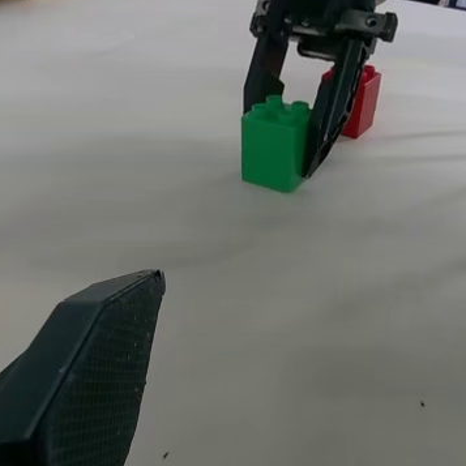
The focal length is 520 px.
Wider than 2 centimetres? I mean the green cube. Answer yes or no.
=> yes
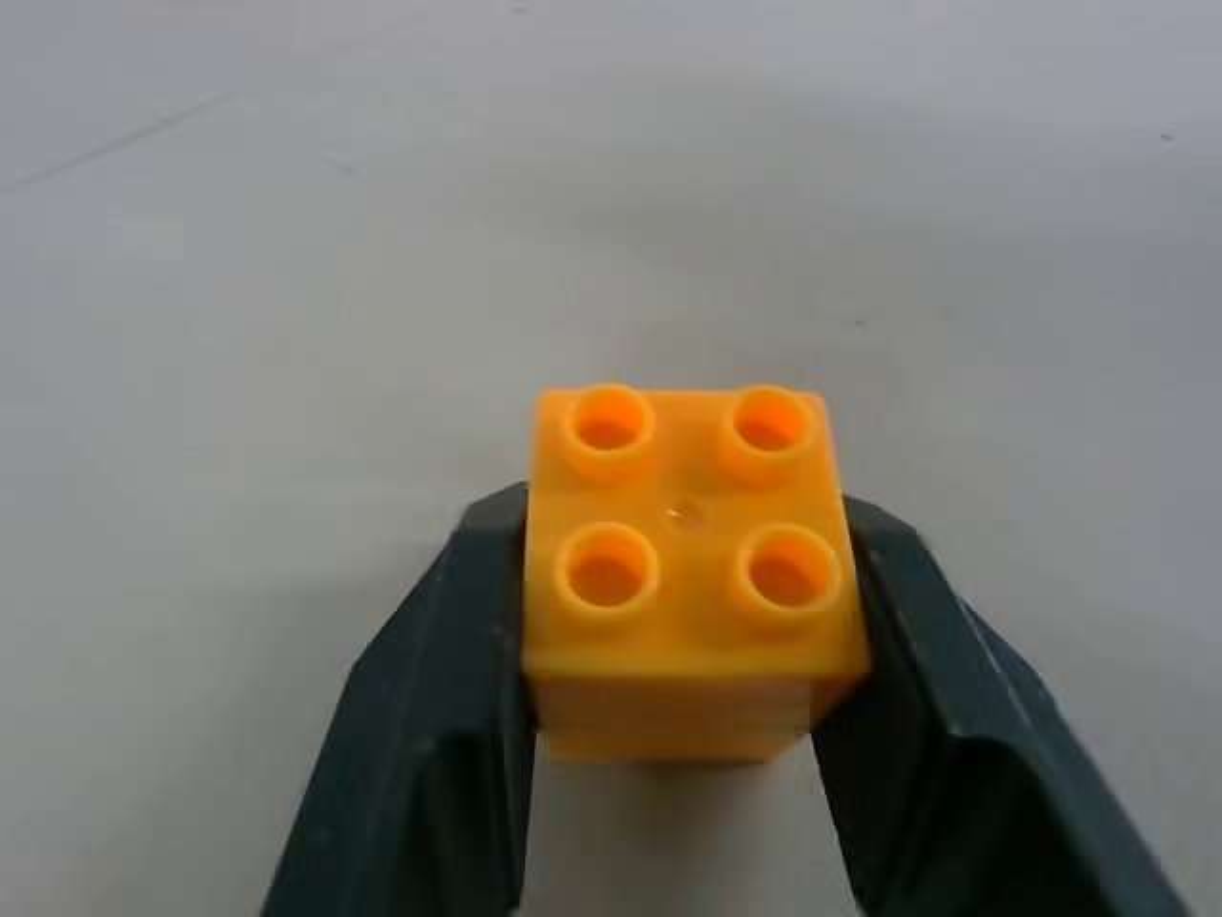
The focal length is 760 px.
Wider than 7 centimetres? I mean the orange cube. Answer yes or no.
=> no
